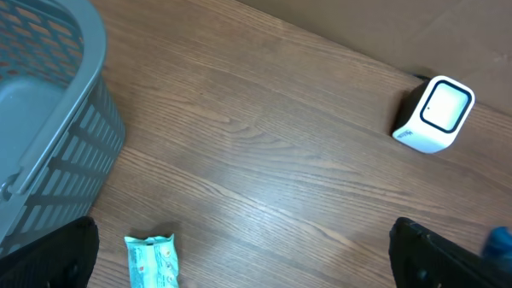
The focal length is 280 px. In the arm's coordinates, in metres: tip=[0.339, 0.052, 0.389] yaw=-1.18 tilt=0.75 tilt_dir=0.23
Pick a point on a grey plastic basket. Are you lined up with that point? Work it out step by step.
Grey plastic basket: pixel (46, 130)
Spot straight below the gripper: (205, 219)
Gap right in the picture ~ -0.135 m
Gap up in the picture ~ 0.069 m
Picture right, in the arm's axes = (cos(yaw), sin(yaw)) = (cos(-1.18), sin(-1.18)) = (0.381, -0.925)
Picture up, in the arm's axes = (-sin(yaw), cos(yaw)) = (0.925, 0.381)
Move = gap right * picture right + gap up * picture up = -0.135 * (0.381, -0.925) + 0.069 * (0.925, 0.381) = (0.012, 0.151) m
Target = tip + move = (0.339, 0.052) + (0.012, 0.151) = (0.351, 0.203) m
Length of the move = sqrt(0.012**2 + 0.151**2) = 0.151 m
Lined up (within 0.02 m)? 0.151 >= 0.02, so no
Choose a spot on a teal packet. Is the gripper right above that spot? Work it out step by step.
Teal packet: pixel (150, 252)
Spot straight below the gripper: (205, 219)
Gap right in the picture ~ -0.082 m
Gap up in the picture ~ -0.049 m
Picture right, in the arm's axes = (cos(yaw), sin(yaw)) = (cos(-1.18), sin(-1.18)) = (0.381, -0.925)
Picture up, in the arm's axes = (-sin(yaw), cos(yaw)) = (0.925, 0.381)
Move = gap right * picture right + gap up * picture up = -0.082 * (0.381, -0.925) + (-0.049) * (0.925, 0.381) = (-0.077, 0.057) m
Target = tip + move = (0.339, 0.052) + (-0.077, 0.057) = (0.262, 0.109) m
Length of the move = sqrt((-0.077)**2 + 0.057**2) = 0.096 m
Lined up (within 0.02 m)? 0.096 >= 0.02, so no
